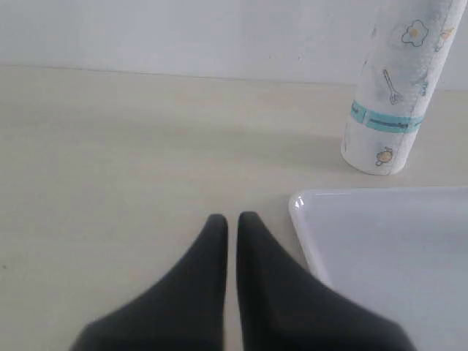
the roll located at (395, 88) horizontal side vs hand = right
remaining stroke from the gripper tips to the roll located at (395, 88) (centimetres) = 29.1
